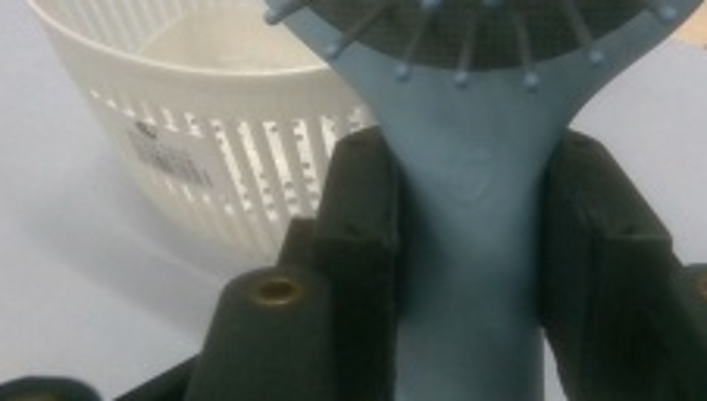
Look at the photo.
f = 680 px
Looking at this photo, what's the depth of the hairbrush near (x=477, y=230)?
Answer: 86 mm
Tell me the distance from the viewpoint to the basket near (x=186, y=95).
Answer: 190 mm
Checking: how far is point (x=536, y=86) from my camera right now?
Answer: 76 mm
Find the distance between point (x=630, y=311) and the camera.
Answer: 73 mm
